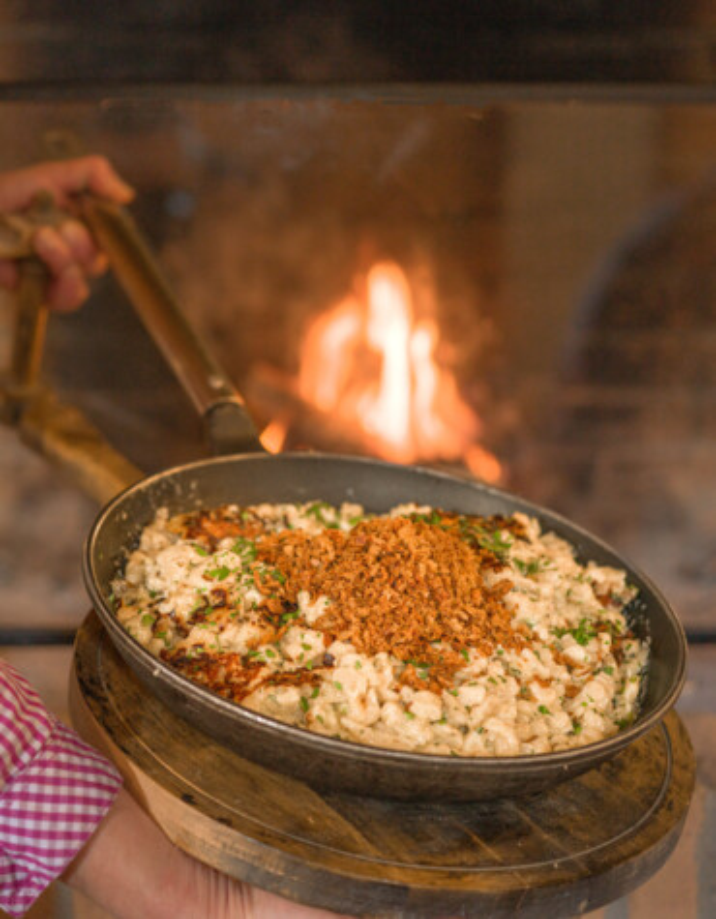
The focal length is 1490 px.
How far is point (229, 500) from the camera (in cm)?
78.4
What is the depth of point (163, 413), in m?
1.100
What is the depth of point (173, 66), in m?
0.939
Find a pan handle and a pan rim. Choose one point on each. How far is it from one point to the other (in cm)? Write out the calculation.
Pan handle: at (171, 329), depth ≈ 86.9 cm
Pan rim: at (357, 747), depth ≈ 58.3 cm
Offset across the image ≈ 21.7 cm
Depth offset = 86.9 - 58.3 = 28.6 cm
Distance = sqrt(offset across the image^2 + depth offset^2) = sqrt(21.7^2 + 28.6^2) = 35.9 cm
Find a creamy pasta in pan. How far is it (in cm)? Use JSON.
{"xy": [389, 625], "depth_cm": 65.8}
